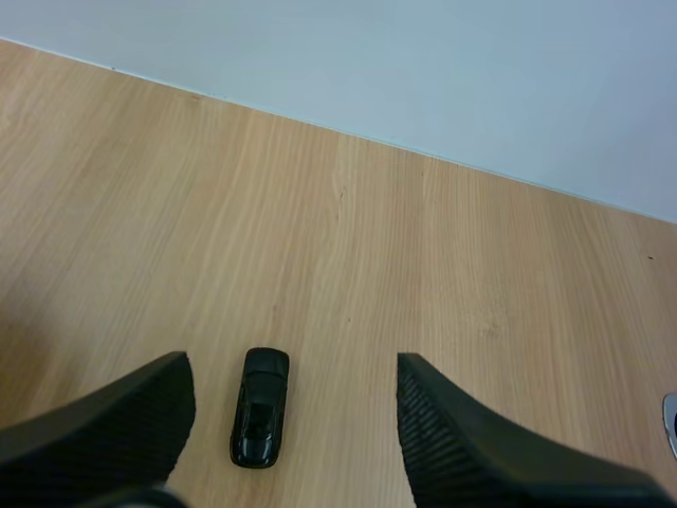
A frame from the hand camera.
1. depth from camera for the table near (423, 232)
34.5 centimetres
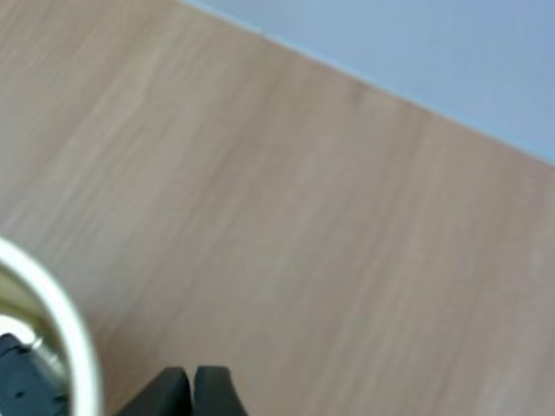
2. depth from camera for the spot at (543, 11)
26.3 centimetres
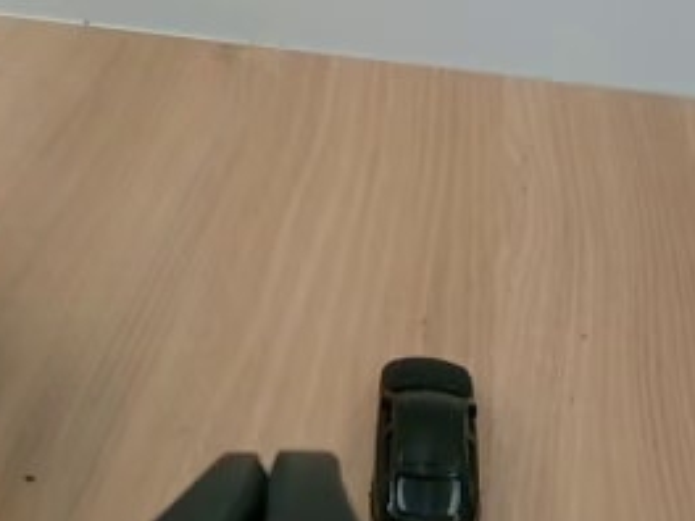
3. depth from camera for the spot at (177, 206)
38.1 centimetres
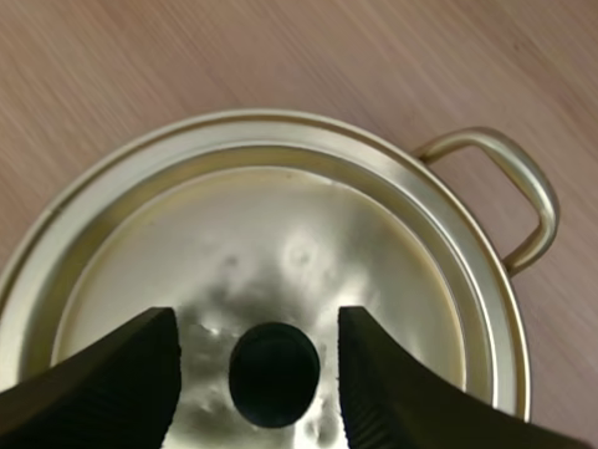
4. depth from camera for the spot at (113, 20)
24.8 centimetres
